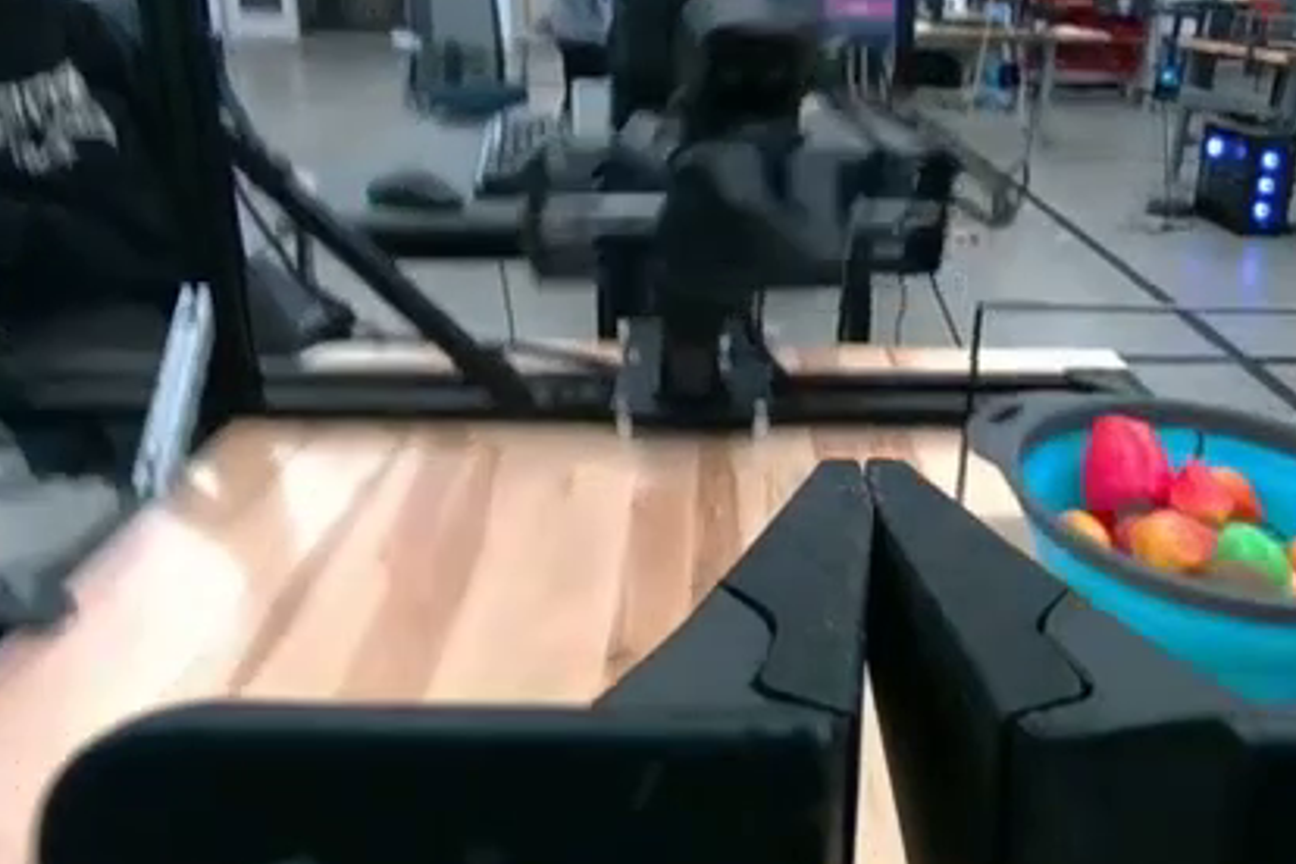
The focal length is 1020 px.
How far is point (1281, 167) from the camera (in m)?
4.516
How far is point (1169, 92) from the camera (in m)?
5.477
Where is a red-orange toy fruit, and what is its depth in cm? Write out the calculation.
Location: (1175, 540)
Endpoints: (1131, 541), (1216, 541)
Apparent span = 1216 − 1131 = 85 px
Physical span ≈ 3.7 cm
Depth = focal length × physical span / apparent span = 1020 × 3.7 / 85 = 44.4 cm
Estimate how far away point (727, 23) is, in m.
0.399
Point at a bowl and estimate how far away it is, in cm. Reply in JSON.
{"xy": [1272, 646], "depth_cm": 40.9}
